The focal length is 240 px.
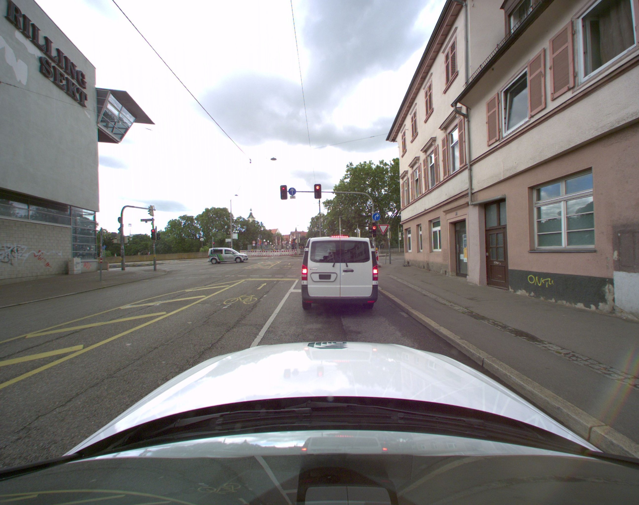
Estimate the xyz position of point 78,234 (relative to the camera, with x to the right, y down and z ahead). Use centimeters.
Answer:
(-1278, -84, 1245)

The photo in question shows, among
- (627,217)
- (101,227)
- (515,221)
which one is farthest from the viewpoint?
(101,227)

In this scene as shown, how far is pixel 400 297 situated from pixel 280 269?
12.9 m

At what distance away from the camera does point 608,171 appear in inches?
194

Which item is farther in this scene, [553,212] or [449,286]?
[449,286]

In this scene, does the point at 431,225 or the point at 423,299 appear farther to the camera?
the point at 431,225

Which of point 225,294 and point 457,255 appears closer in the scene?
point 225,294

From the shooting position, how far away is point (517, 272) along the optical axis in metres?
7.19

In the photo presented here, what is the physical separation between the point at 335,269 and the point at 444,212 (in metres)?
8.28

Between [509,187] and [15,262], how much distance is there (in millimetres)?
24561

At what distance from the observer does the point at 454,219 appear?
10525 mm

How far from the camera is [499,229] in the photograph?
8191 millimetres

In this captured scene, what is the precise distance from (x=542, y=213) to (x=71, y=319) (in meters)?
12.4

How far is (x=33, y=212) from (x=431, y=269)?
2459 cm

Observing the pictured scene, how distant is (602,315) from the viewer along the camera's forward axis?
5005 millimetres

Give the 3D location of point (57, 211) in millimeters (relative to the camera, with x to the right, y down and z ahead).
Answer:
(-18816, -2761, 16856)

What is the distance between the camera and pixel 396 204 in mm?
19081

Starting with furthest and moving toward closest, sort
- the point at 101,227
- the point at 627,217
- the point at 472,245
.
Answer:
the point at 101,227
the point at 472,245
the point at 627,217

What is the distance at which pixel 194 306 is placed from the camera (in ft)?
22.3

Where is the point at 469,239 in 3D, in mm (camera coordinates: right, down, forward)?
(5727, -455, 9388)

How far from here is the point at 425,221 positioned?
13.7 meters

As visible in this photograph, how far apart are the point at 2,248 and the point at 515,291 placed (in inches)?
954

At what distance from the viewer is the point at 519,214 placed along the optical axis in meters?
7.13
